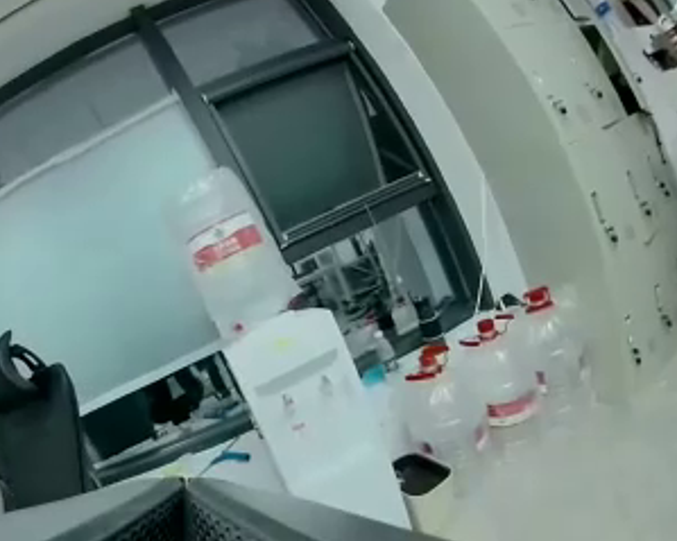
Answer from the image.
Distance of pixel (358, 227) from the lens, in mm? 1687
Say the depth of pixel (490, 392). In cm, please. 121.7
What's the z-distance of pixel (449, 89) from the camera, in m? 1.512
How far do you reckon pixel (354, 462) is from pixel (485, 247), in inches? 47.4
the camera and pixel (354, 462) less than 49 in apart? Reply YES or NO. YES
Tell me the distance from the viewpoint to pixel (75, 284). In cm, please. 125.3
